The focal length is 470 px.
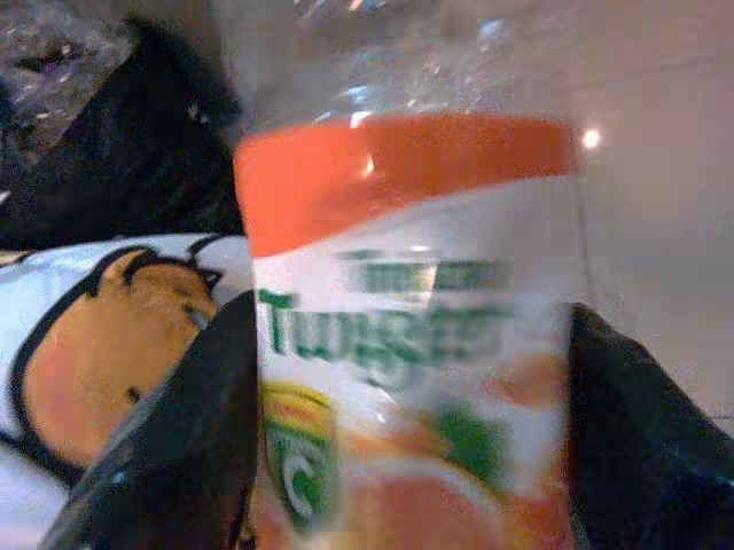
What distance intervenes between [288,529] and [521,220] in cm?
5.8

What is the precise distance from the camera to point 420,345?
6.2 cm

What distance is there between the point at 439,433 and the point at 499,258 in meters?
0.025

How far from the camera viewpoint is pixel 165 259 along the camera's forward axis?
284 mm

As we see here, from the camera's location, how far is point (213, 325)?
78 millimetres

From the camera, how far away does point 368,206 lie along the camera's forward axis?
0.203 ft

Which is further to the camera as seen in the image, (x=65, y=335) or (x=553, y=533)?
(x=65, y=335)

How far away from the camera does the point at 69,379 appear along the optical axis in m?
0.212

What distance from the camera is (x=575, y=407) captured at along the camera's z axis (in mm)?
73

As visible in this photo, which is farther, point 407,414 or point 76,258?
point 76,258

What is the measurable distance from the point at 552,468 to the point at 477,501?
0.013m

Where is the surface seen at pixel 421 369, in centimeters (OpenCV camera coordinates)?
(0.7, 1.3, 6.2)

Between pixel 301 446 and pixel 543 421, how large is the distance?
35mm

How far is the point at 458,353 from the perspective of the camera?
0.062 metres

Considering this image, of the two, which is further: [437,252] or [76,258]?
[76,258]

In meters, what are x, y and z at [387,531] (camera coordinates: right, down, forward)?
(0.002, 0.035, 0.064)

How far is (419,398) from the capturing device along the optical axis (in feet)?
0.204

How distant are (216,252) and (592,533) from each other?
28.5 cm

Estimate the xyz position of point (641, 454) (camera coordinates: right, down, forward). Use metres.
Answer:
(0.035, 0.023, 0.060)

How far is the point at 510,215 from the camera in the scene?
2.49 inches

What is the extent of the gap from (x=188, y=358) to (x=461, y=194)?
4.7cm
